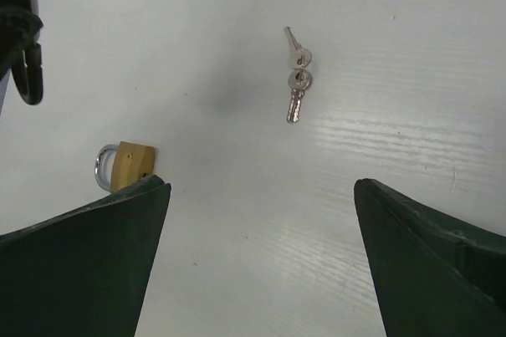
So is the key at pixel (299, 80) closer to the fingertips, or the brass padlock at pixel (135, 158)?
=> key
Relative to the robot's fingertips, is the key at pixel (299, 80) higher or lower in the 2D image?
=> higher
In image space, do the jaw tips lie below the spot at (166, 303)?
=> no
